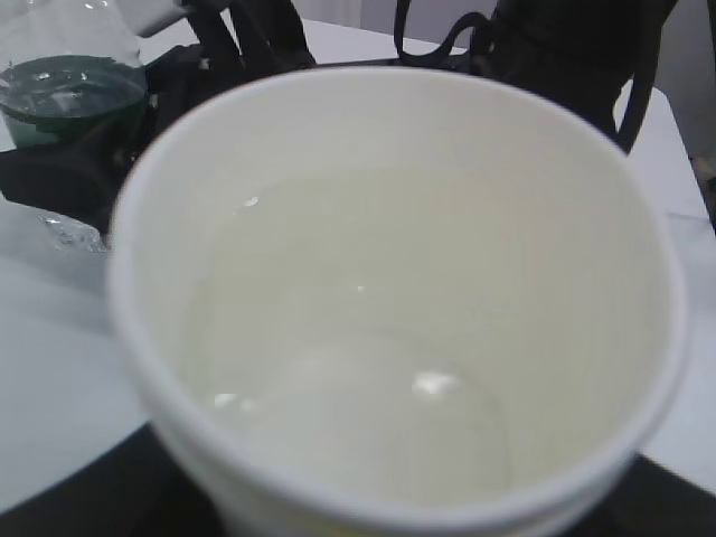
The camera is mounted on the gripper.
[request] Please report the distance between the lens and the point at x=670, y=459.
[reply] around 22.8 centimetres
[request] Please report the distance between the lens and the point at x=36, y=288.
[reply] around 26.8 centimetres
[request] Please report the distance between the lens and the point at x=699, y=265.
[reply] around 32.1 centimetres
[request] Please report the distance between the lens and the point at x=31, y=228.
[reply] around 29.9 centimetres
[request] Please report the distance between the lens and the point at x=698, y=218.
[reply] around 35.7 centimetres
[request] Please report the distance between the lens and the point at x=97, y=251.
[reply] around 29.0 centimetres
